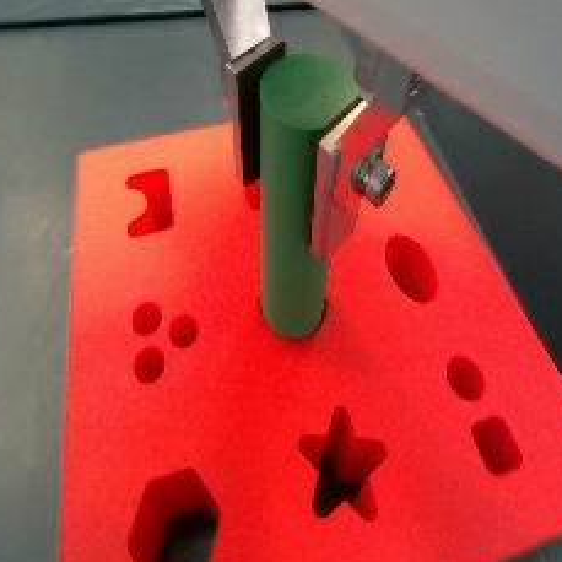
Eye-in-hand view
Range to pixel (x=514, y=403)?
~180 millimetres
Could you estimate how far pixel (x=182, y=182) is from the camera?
~238 millimetres
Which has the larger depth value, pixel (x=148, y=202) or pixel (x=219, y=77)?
pixel (x=219, y=77)
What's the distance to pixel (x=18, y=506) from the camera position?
~195 millimetres
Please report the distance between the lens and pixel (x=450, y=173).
~332 millimetres
